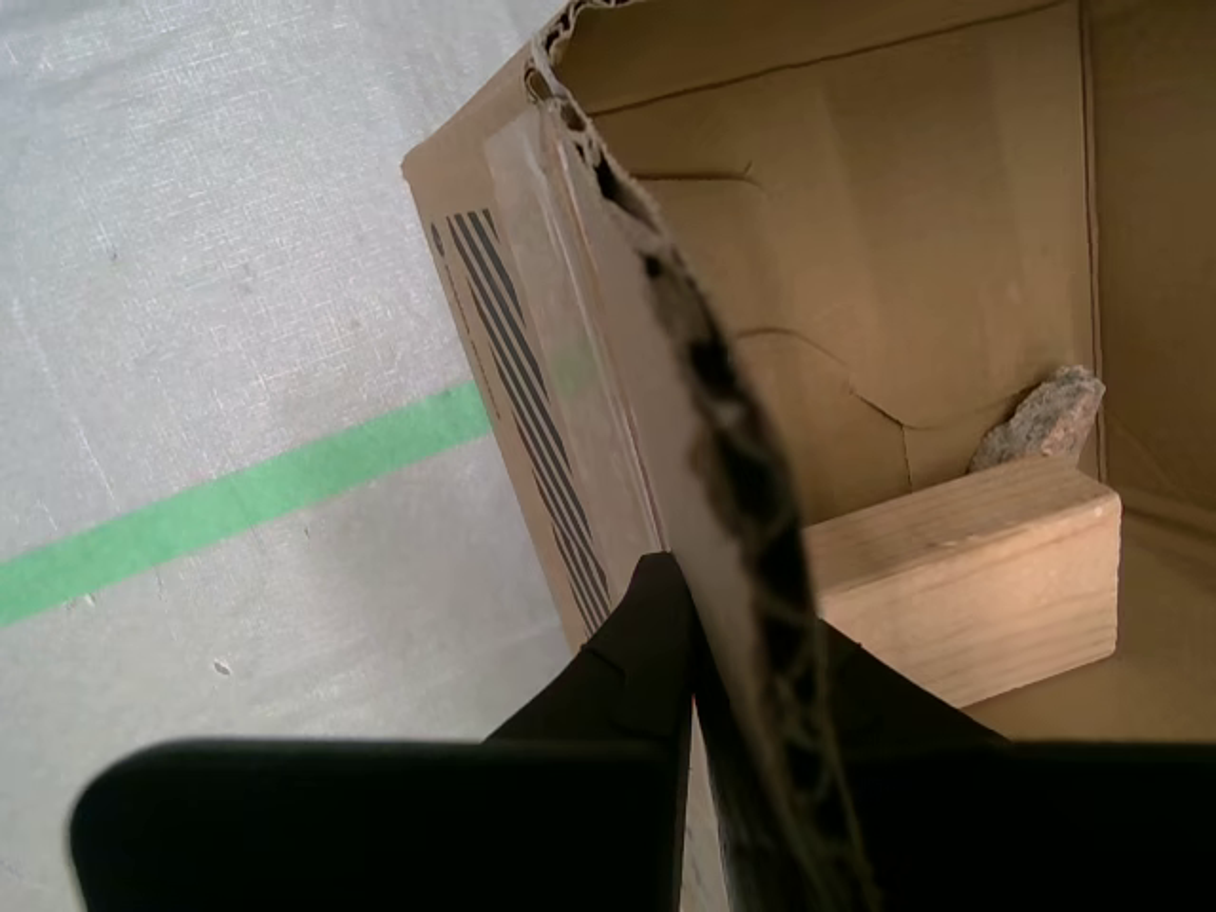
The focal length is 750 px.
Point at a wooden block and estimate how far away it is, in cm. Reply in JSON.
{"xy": [977, 580], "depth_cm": 19.5}
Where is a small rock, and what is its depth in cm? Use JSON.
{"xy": [1053, 418], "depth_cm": 24.2}
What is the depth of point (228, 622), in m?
0.246
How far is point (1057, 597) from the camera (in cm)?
19.9
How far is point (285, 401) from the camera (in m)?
0.245
